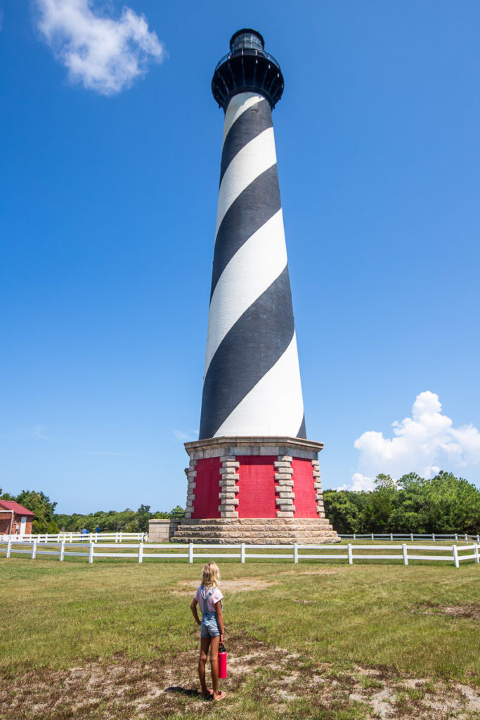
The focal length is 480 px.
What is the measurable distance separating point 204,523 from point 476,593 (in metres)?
12.3

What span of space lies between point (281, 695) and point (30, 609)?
5.96m

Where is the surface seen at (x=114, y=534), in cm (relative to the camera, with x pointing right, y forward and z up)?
(-709, 2712, -985)

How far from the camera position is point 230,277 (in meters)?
23.5

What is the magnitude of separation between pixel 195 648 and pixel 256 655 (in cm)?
91

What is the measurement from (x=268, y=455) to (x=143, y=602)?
457 inches

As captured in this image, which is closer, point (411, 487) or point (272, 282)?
point (272, 282)

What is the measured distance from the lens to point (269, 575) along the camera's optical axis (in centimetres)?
1298

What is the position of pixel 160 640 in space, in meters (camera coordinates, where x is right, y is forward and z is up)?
(-1.14, 6.93, -4.03)

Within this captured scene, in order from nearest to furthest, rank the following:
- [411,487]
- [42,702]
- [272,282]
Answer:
1. [42,702]
2. [272,282]
3. [411,487]

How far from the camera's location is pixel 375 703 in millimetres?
4824

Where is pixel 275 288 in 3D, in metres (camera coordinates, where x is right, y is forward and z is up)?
(1.72, 23.55, 3.49)

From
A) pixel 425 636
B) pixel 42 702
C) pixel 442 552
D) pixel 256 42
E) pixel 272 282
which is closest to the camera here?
pixel 42 702

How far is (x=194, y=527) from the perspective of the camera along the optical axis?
20438 mm

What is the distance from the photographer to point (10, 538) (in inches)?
1118

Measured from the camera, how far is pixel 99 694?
5.16m

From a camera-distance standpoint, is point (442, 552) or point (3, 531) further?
point (3, 531)

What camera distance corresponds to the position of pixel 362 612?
8.46 meters

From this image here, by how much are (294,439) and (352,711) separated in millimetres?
16435

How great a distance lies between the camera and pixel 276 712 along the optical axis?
465 centimetres

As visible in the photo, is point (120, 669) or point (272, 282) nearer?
point (120, 669)

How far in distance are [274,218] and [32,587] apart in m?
19.7

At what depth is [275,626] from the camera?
7512 millimetres
